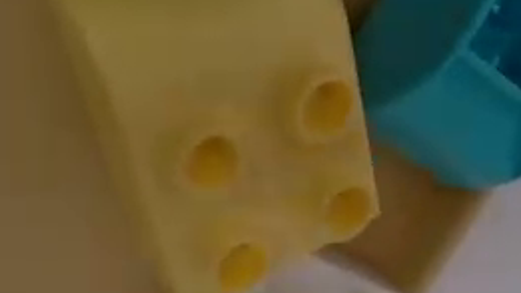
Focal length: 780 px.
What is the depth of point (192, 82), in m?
0.093
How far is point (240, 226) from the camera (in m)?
0.099
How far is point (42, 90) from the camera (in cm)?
10.6
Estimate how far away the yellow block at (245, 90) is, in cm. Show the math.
True size ≈ 3.2 cm
Edges: (115, 139), (352, 50)
Size in pixels = √((352 - 115)² + (139 - 50)²) = 253 px
Depth = focal length · true size / size in pixels = 780 · 3.2 / 253 = 9.9 cm
